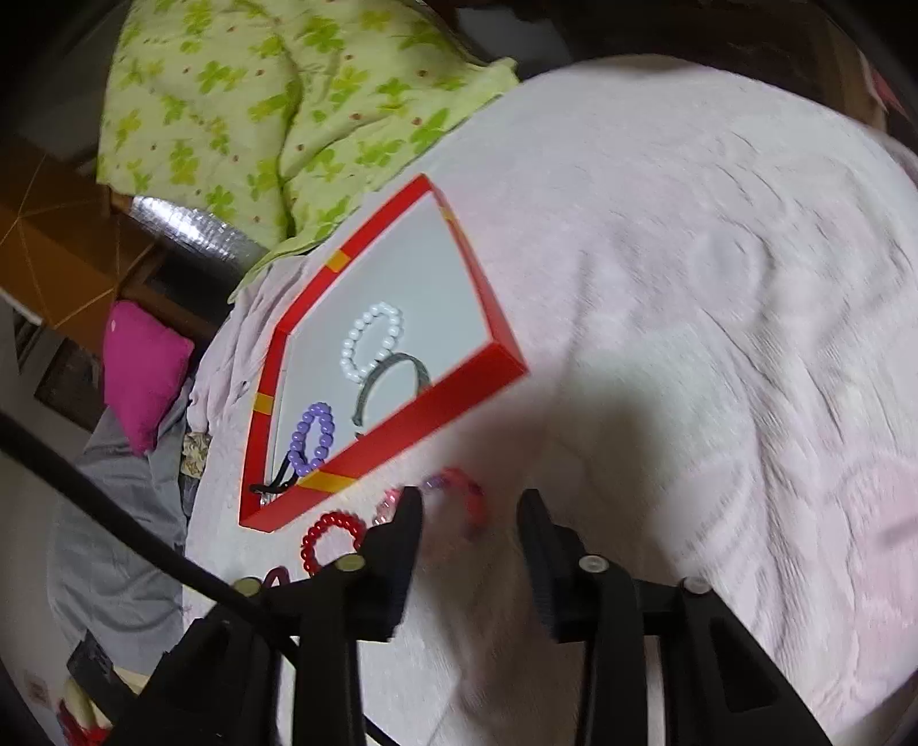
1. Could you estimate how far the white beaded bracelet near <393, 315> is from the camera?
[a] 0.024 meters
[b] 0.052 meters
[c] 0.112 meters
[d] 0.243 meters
[d] 0.243 meters
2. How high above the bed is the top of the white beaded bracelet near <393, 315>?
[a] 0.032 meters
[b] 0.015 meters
[b] 0.015 meters
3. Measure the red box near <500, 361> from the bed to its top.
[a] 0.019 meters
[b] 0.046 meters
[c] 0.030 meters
[c] 0.030 meters
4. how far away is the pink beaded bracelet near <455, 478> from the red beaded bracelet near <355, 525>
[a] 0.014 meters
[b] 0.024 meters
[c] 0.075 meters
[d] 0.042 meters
[c] 0.075 meters
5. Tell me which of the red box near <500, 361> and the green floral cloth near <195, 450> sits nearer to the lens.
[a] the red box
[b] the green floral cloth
[a] the red box
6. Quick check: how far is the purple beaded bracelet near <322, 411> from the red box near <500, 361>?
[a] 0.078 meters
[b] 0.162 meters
[b] 0.162 meters
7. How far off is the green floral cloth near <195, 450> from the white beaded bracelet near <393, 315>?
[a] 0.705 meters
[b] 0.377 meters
[a] 0.705 meters
